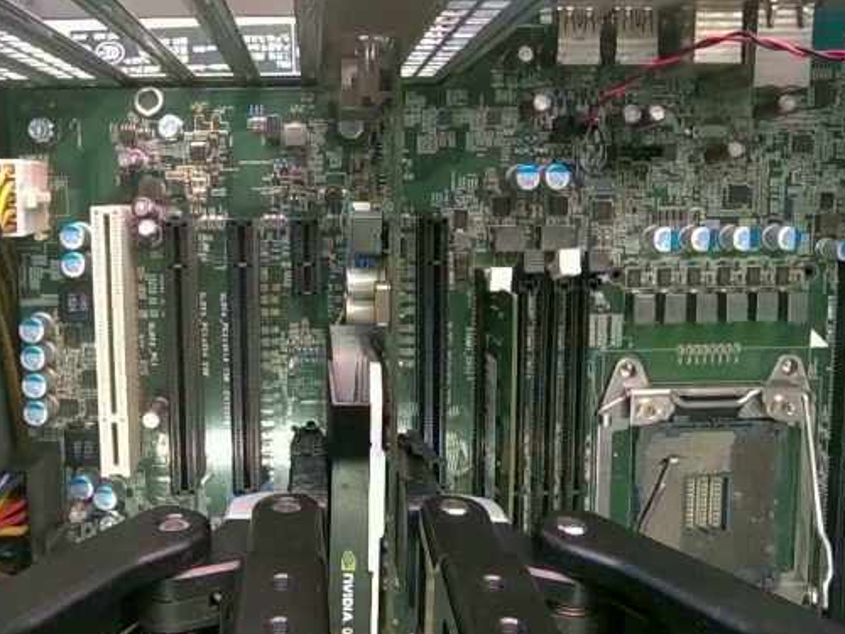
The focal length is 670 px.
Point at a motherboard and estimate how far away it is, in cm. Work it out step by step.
Location: (592, 298)
Endpoints: (20, 257), (833, 328)
Apparent size = sqrt((833 - 20)^2 + (328 - 257)^2) = 816 px
Actual size ≈ 27.4 cm
Distance = focal length * actual size / apparent size = 670 * 27.4 / 816 = 22.5 cm
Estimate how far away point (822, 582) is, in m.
0.228
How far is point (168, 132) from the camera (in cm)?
21.5
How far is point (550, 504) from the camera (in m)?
0.224
